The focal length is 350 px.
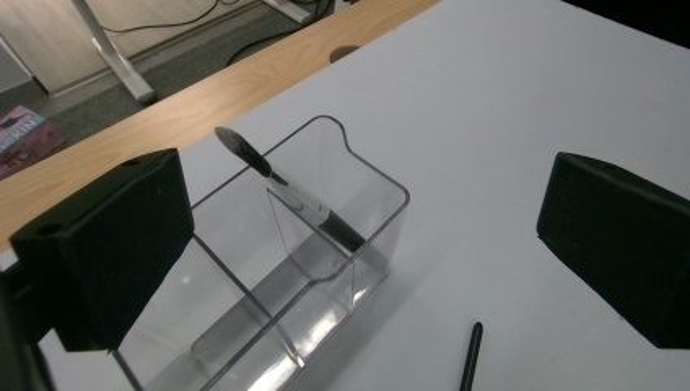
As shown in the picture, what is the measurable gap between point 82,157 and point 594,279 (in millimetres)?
392

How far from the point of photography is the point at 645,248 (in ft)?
0.210

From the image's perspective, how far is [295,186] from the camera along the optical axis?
16.1cm

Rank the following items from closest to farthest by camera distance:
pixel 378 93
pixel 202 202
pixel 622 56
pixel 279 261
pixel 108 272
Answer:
pixel 108 272 < pixel 202 202 < pixel 279 261 < pixel 378 93 < pixel 622 56

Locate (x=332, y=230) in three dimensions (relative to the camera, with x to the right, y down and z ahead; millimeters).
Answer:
(-6, 18, 185)

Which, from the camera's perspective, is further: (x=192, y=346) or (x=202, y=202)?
(x=192, y=346)

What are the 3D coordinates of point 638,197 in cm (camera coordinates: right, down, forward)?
(5.4, 0.0, 6.4)

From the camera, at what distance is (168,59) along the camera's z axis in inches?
56.65

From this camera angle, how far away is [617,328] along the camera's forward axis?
214mm

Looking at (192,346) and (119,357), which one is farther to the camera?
(192,346)

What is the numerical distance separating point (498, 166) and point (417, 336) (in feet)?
0.507

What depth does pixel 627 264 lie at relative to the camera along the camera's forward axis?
0.067 metres

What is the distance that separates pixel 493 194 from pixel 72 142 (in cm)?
138.3

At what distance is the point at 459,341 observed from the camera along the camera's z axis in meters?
0.211

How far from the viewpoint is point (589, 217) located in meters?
0.075

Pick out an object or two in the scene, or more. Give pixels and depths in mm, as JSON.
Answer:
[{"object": "organizer", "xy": [358, 175], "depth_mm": 186}]

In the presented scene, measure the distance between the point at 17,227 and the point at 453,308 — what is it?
1.121 feet

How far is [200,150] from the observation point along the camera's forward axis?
301 mm
